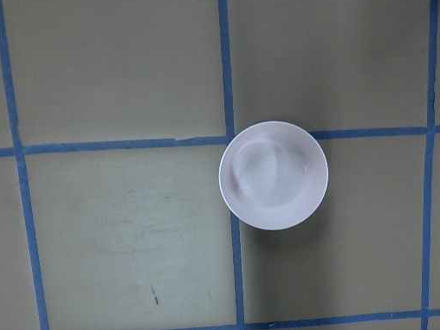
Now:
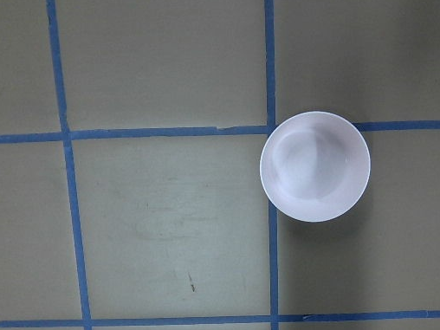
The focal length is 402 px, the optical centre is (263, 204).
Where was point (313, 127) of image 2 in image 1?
[271, 137]
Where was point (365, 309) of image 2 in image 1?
[330, 314]
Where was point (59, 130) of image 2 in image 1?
[11, 145]
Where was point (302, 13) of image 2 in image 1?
[257, 24]
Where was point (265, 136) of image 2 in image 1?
[224, 146]
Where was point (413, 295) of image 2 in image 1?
[376, 298]
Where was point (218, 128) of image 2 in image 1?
[177, 140]
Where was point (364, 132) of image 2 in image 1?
[321, 141]
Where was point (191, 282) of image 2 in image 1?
[155, 295]
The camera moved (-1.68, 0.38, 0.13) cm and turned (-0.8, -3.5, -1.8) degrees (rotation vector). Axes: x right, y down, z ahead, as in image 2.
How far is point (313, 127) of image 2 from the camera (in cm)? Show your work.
In image 1: (271, 137)
Lens distortion: small
Corrected for the turn = (271, 137) rotated by (0.8, 3.5, 1.8) degrees = (298, 132)
Parallax in x = 298 - 313 = -15 px
Pixels from centre = 298 - 263 = 35 px
Depth = (focal length · move right - pixels from centre · move ahead) / parallax = (402 · (-1.68) - 35 · 0.13) / (-15) = (-675.36 - 4.55) / (-15) = -679.91 / (-15) = 45.3 cm
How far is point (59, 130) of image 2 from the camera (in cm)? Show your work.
In image 1: (11, 145)
Lens distortion: small
Corrected for the turn = (11, 145) rotated by (0.8, 3.5, 1.8) degrees = (45, 134)
Parallax in x = 45 - 59 = -14 px
Pixels from centre = 45 - 263 = -218 px
Depth = (focal length · move right - pixels from centre · move ahead) / parallax = (402 · (-1.68) - (-218) · 0.13) / (-14) = (-675.36 - (-28.34)) / (-14) = -647.02 / (-14) = 46.2 cm
